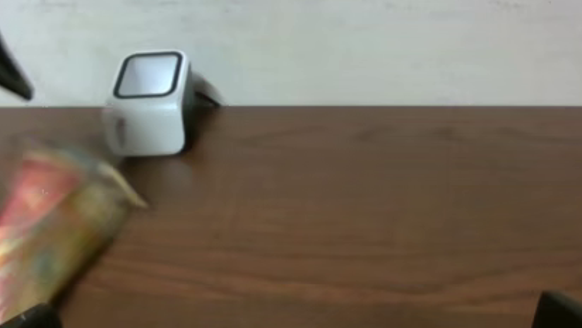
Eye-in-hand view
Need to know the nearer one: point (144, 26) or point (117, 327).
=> Point (117, 327).
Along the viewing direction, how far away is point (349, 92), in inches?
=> 23.8 in.
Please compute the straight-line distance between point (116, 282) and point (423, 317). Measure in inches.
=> 8.9 in.
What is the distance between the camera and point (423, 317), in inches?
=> 11.8 in.
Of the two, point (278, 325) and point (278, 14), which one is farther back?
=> Point (278, 14).
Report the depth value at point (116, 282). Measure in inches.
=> 13.6 in.
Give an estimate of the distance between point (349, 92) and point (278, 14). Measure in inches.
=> 5.3 in.
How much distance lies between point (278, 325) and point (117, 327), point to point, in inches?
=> 4.3 in.
